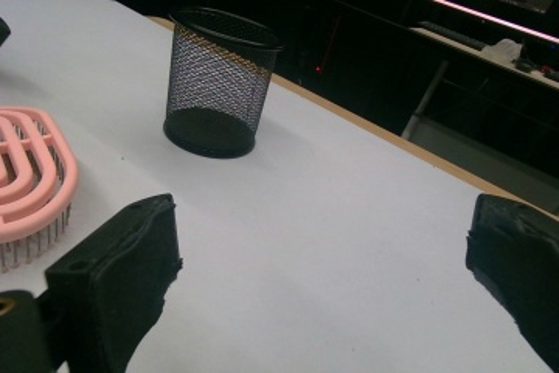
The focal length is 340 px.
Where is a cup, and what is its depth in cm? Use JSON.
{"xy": [219, 83], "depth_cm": 25.1}
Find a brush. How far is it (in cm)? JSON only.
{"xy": [5, 170], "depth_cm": 16.1}
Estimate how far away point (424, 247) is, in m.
0.269
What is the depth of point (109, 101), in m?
0.309
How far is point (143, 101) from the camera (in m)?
0.329
